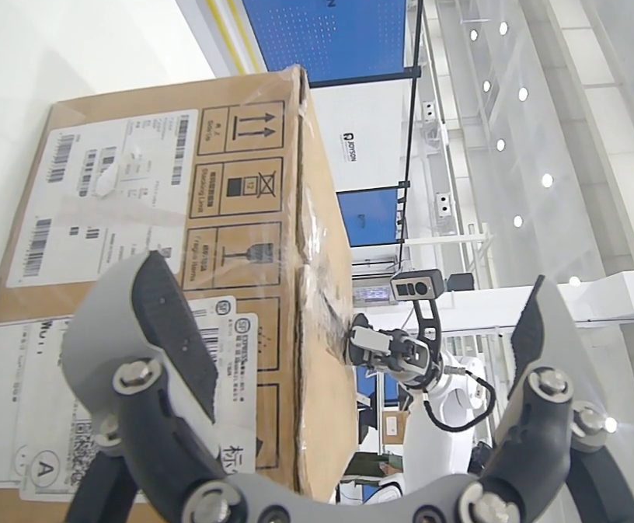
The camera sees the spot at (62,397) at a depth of 0.163 metres.
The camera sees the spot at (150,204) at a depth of 0.192 metres.
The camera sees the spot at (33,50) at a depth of 0.233 metres.
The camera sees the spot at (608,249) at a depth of 4.636 metres.
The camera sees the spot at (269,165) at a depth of 0.190 metres.
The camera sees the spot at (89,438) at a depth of 0.155 metres.
